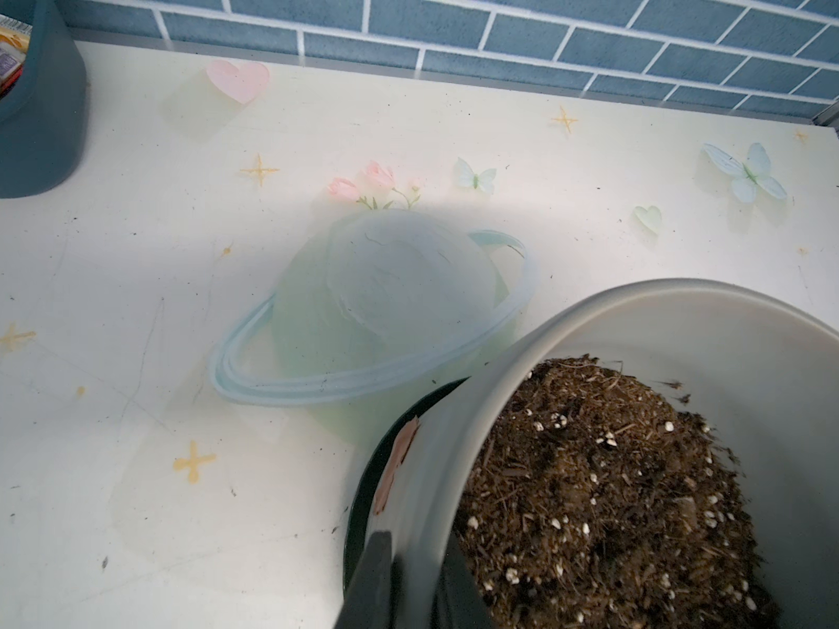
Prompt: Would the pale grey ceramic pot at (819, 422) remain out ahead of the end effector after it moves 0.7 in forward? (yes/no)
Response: yes

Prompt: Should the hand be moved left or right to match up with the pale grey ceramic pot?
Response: right

